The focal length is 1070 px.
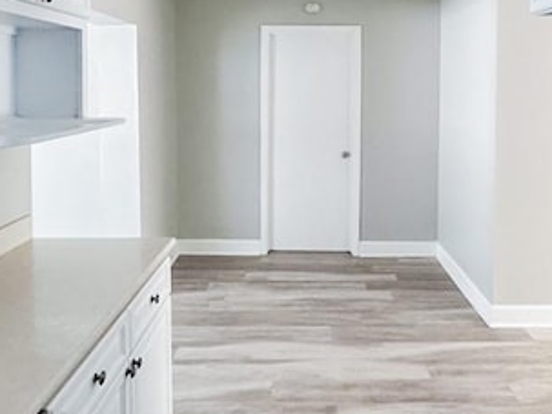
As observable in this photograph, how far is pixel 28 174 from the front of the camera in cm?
418

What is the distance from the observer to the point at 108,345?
9.20ft

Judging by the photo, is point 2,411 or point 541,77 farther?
point 541,77

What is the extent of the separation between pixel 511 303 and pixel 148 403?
3.56 metres

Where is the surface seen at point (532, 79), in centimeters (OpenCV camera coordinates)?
(156, -78, 647)

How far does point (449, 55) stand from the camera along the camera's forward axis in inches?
334

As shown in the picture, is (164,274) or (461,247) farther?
(461,247)

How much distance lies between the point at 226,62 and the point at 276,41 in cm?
47

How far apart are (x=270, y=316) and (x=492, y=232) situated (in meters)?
1.50

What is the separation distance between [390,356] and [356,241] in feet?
11.5

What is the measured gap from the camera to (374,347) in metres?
6.02

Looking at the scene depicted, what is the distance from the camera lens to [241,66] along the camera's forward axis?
362 inches

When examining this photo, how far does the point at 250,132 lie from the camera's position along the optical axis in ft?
30.4

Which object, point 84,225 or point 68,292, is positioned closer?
point 68,292

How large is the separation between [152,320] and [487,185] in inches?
145

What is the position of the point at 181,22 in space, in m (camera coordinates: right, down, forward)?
(-0.80, -1.56, 9.18)

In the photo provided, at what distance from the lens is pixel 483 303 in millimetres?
6828

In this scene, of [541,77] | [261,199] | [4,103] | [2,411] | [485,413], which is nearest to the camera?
[2,411]

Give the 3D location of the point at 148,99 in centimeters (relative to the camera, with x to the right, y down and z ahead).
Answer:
(-92, -77, 781)

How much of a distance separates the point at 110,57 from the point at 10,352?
5028 millimetres

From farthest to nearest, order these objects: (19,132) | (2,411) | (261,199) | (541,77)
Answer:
(261,199) → (541,77) → (19,132) → (2,411)

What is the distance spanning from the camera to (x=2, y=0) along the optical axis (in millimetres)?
2961

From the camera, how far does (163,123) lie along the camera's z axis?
8526 mm
